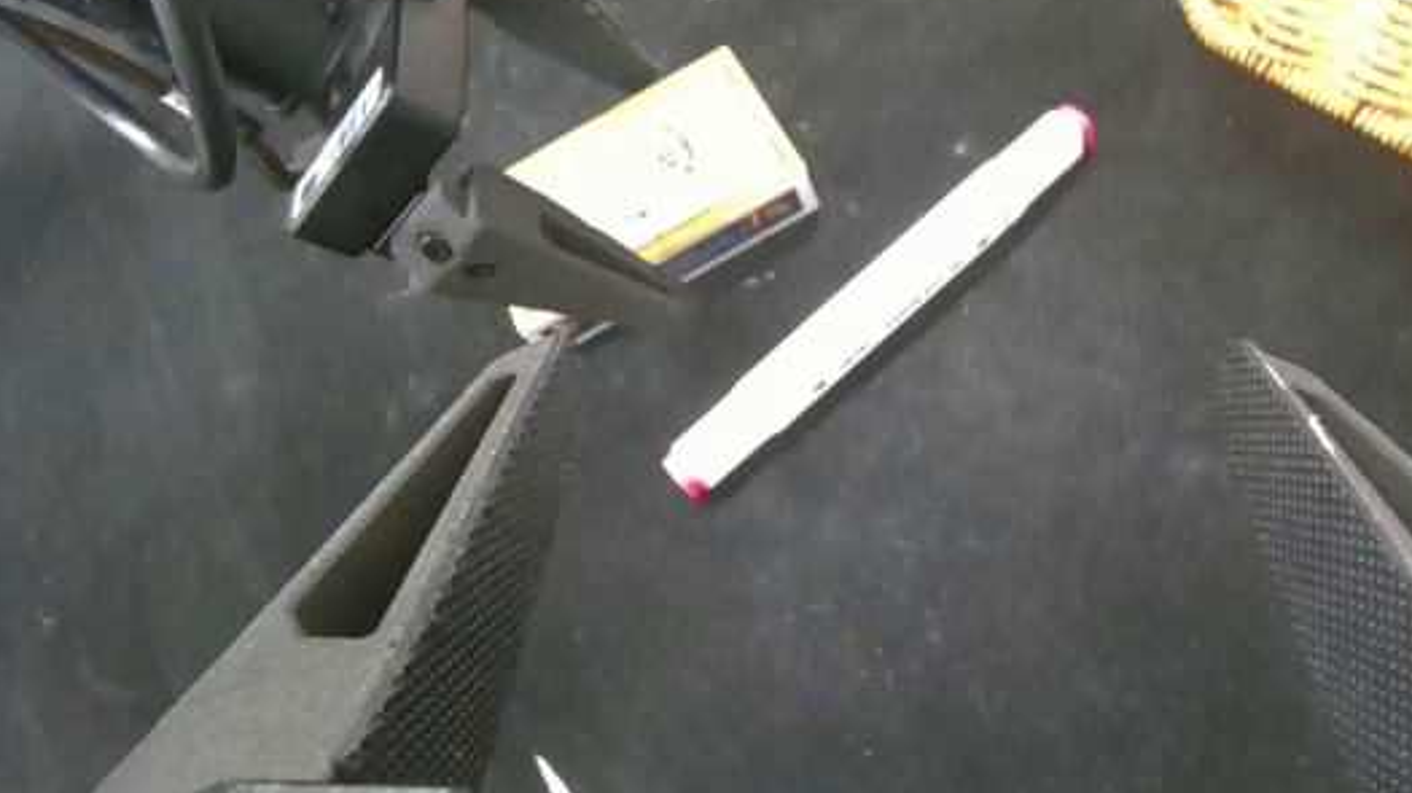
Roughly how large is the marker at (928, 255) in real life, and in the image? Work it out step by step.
Real size ≈ 15.1 cm
Edge pixels: (676, 482), (1086, 114)
Size in pixels = √((1086 − 676)² + (482 − 114)²) = 551 px
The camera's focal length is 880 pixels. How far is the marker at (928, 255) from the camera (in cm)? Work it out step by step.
Distance = focal length × real size ÷ size in pixels = 880 × 15.1 ÷ 551 = 24.1 cm
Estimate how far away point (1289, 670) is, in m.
0.188
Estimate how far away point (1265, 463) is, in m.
0.107
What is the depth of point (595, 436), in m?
0.251
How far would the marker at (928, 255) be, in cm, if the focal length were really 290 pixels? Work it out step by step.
Distance = focal length × real size ÷ size in pixels = 290 × 15.1 ÷ 551 = 7.9 cm
